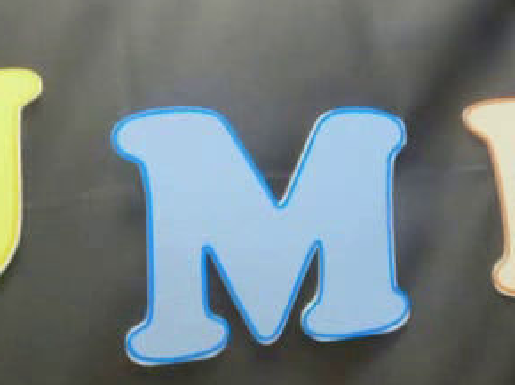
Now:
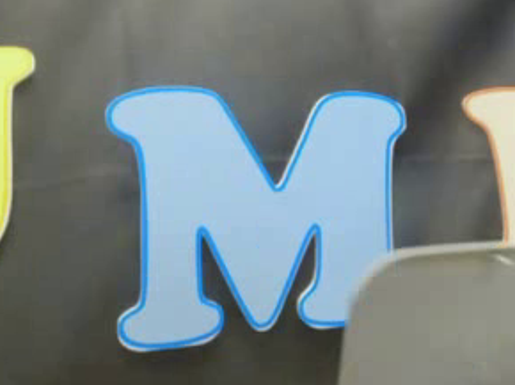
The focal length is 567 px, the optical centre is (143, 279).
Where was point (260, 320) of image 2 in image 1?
[264, 333]
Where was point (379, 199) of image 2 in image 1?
[380, 213]
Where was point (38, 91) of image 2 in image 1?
[45, 113]
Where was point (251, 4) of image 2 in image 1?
[252, 22]
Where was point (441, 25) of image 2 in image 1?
[440, 38]
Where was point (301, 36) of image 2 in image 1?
[302, 53]
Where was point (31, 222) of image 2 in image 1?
[41, 241]
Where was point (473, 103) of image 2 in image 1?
[473, 115]
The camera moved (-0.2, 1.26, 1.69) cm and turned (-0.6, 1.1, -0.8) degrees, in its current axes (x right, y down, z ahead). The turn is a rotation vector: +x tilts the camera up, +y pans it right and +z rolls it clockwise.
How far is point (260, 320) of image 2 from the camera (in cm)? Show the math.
Same point in image 1: (264, 333)
Lens distortion: too large to triangulate
Depth by eye: about 56.5 cm
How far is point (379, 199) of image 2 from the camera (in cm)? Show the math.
Same point in image 1: (380, 213)
Lens distortion: too large to triangulate
Depth by eye: about 53.9 cm
